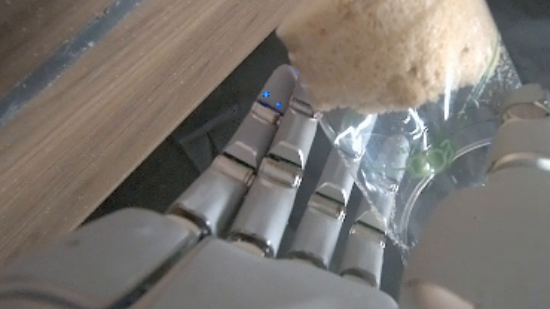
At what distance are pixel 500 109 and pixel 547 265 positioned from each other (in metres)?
0.07

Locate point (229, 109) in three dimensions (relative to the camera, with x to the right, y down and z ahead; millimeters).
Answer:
(-61, -59, 516)

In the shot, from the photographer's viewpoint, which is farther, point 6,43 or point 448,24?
point 6,43

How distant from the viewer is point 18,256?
38.6 cm

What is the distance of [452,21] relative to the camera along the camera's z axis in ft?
0.28

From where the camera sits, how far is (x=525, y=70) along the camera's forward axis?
56.1cm

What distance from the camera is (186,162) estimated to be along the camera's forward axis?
1.660 ft

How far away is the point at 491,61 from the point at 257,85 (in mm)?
441

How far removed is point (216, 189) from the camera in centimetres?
11.0

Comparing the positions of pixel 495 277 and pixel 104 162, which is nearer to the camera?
pixel 495 277

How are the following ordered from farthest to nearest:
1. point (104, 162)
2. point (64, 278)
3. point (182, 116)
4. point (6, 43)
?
point (182, 116), point (104, 162), point (6, 43), point (64, 278)

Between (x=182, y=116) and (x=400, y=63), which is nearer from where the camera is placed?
(x=400, y=63)

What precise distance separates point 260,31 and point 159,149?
205 millimetres

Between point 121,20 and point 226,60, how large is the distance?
0.729ft

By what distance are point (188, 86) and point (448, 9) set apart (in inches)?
14.40

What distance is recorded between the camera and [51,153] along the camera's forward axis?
29.3cm

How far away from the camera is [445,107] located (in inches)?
3.66

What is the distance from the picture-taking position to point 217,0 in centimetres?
32.2

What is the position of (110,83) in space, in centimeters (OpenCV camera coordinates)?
(-12.0, -4.8, 28.7)

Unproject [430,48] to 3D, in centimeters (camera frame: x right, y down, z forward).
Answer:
(4.2, -2.6, 8.4)

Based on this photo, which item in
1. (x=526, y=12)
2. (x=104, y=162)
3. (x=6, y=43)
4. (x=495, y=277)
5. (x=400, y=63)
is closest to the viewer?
(x=495, y=277)

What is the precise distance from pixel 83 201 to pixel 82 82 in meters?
0.20

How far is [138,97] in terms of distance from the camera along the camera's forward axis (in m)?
0.34
